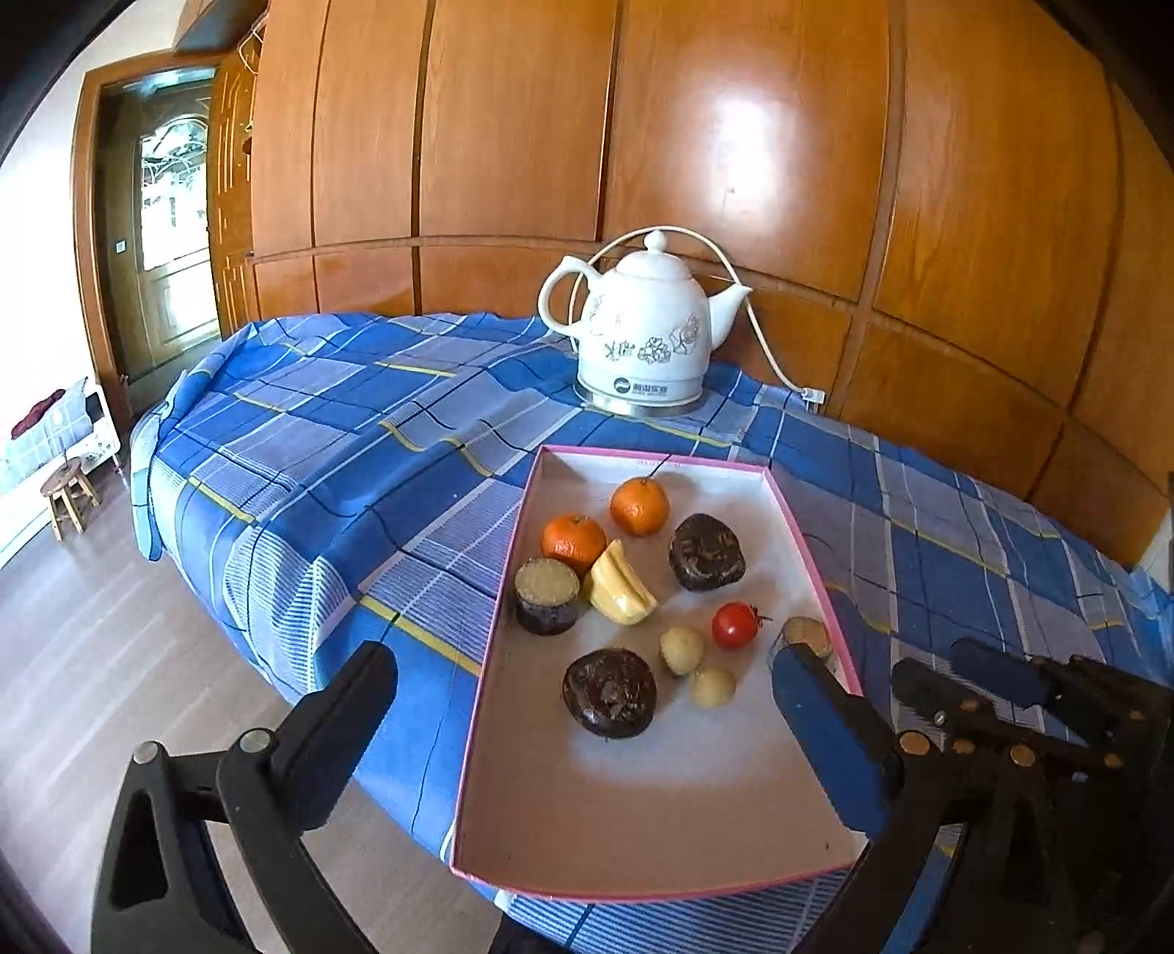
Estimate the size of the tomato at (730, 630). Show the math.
True span ≈ 2.8 cm
Edge pixels: (719, 646), (750, 605)
Span in pixels = √((750 − 719)² + (646 − 605)²) = 51 px
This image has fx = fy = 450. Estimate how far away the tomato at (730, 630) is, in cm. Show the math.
Depth = focal length × true span / span in pixels = 450 × 2.8 / 51 = 24.7 cm
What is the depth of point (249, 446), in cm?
38.9
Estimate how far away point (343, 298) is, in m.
0.85
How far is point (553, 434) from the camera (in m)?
0.43
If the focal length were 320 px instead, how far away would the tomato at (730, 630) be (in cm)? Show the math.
Depth = focal length × true span / span in pixels = 320 × 2.8 / 51 = 17.6 cm
